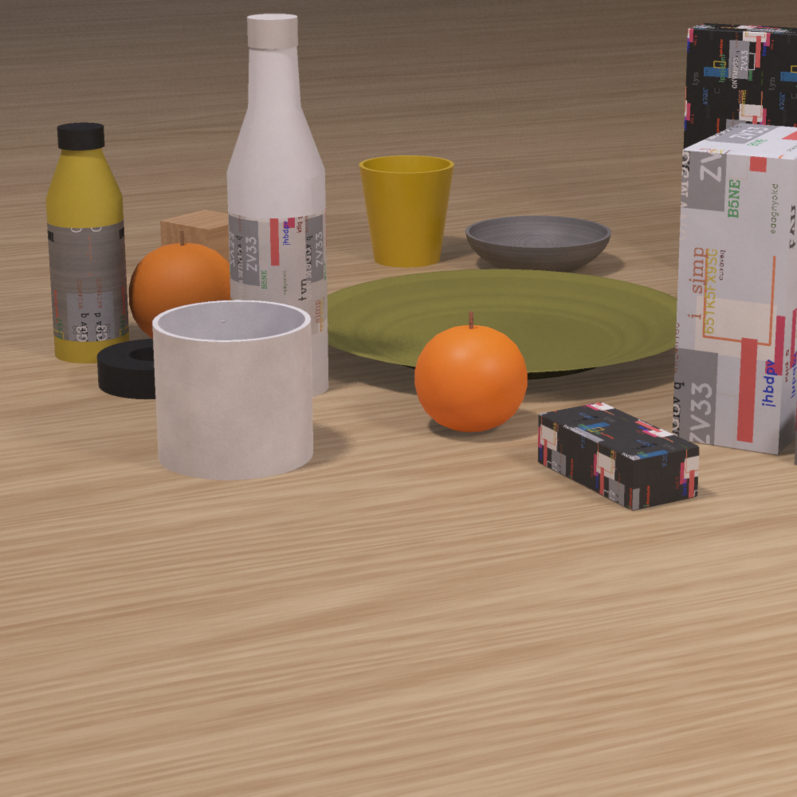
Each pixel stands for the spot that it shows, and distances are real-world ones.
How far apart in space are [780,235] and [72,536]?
0.415 m

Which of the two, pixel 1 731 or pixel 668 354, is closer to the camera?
pixel 1 731

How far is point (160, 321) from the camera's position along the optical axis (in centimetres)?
112.9

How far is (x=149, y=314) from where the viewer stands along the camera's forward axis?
132.7 cm

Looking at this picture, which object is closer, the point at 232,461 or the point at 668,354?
the point at 232,461

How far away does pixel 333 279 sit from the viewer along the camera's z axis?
5.034 feet

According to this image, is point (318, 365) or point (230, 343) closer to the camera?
point (230, 343)

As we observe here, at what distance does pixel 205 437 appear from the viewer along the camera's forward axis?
1098 millimetres

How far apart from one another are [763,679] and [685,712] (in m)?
0.049

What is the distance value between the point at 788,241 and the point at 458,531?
249 millimetres

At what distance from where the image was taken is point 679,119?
2.218m

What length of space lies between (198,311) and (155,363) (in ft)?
0.180

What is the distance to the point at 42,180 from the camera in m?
1.908

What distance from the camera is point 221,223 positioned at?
149.7 cm

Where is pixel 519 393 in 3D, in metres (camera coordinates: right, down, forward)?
(0.070, -0.003, 1.163)

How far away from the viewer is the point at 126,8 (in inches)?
128.57

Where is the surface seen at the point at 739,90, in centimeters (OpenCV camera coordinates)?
(25.3, -22.9, 149.2)
